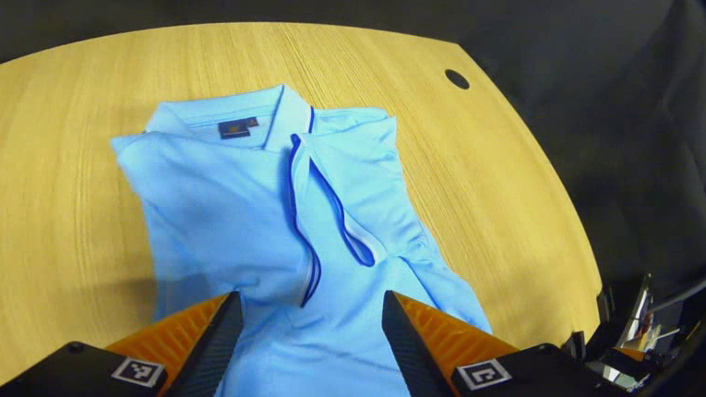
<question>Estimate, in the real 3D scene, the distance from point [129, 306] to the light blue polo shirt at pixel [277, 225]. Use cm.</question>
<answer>15.2</answer>
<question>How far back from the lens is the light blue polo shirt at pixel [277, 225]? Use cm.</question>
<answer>24.9</answer>
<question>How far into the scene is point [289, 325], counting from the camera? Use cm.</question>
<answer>21.5</answer>
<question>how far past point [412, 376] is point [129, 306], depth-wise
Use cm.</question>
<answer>7.5</answer>
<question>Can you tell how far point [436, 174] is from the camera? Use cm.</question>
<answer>33.5</answer>
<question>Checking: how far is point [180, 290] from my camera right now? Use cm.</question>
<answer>19.5</answer>
